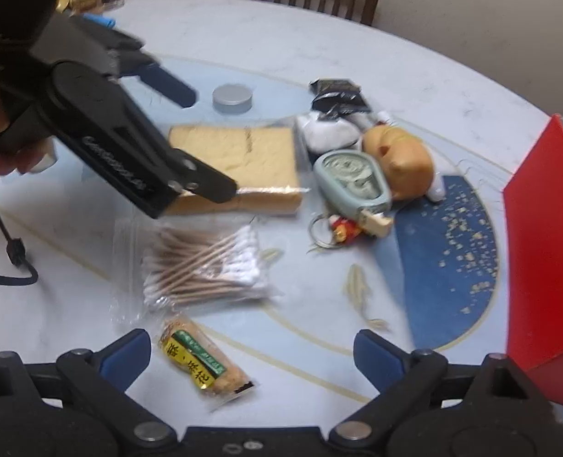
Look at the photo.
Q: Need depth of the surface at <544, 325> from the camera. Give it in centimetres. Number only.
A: 16.4
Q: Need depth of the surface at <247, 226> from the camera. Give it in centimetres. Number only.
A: 20.5
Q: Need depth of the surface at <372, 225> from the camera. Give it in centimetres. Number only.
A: 20.9
